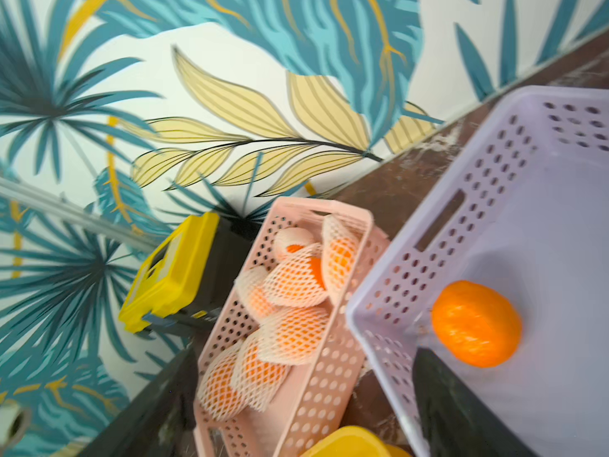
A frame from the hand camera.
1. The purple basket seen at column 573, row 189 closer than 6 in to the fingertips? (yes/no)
no
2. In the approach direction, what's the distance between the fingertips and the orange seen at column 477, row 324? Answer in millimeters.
97 mm
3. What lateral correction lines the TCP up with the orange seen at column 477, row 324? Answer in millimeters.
137 mm right
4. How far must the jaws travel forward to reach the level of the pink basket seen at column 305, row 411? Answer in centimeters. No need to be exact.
11 cm
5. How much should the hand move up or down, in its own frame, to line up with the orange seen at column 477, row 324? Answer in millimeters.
90 mm down
